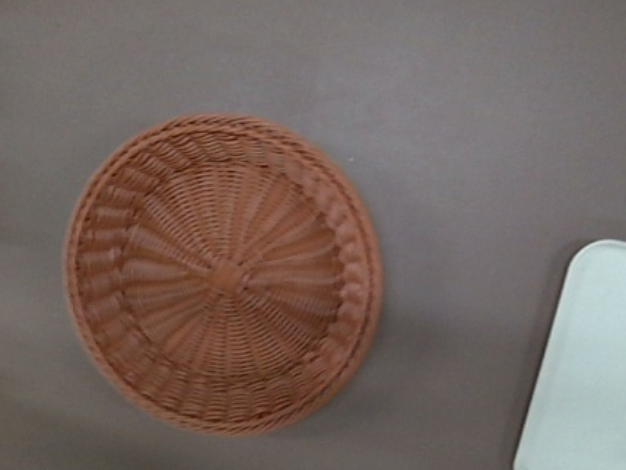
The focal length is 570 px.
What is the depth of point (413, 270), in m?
0.55
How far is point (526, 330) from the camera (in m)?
0.55
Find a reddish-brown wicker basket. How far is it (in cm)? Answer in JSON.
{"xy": [225, 289], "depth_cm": 55.7}
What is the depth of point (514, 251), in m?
0.54
